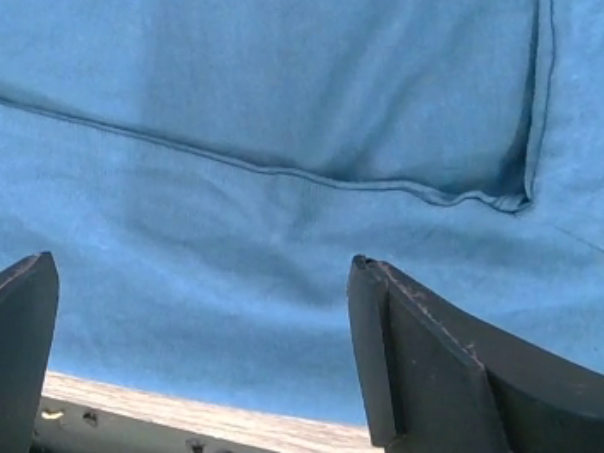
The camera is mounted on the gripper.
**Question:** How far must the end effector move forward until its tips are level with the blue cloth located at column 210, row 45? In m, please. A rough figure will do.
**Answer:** 0.10

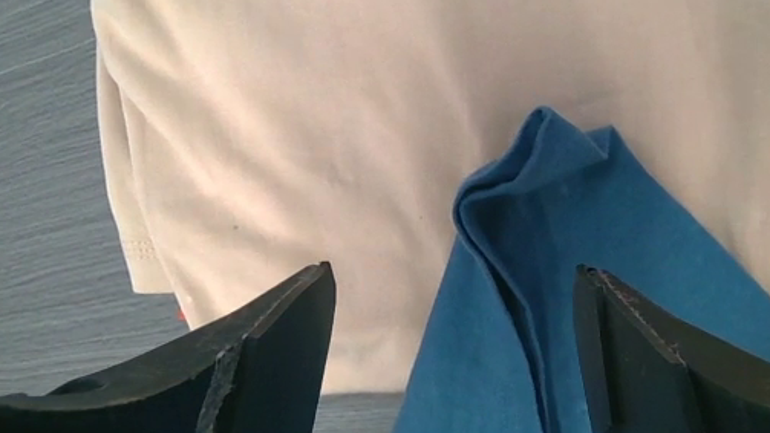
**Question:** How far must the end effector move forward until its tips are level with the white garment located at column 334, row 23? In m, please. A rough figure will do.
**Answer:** 0.10

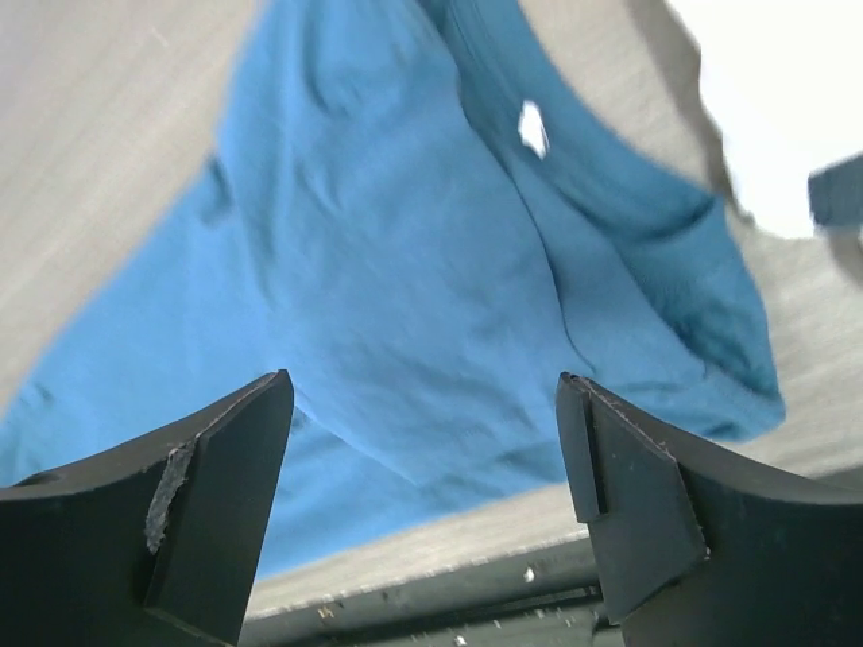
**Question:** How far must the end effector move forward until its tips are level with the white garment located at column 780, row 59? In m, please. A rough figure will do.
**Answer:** 0.08

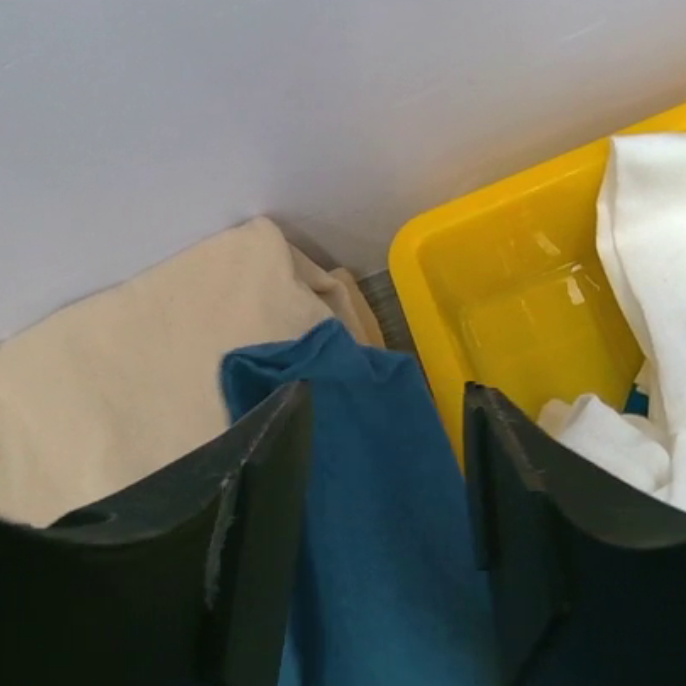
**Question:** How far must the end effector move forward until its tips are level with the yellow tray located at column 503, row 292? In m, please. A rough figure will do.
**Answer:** 0.12

